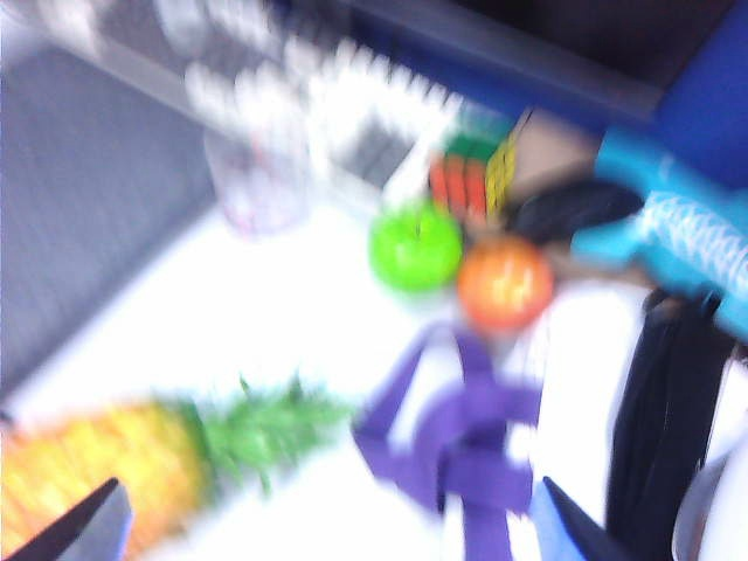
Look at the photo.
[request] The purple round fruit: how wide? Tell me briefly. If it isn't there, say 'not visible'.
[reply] not visible
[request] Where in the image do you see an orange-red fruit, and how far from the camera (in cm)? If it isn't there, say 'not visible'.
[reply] (505, 284), 40.5 centimeters
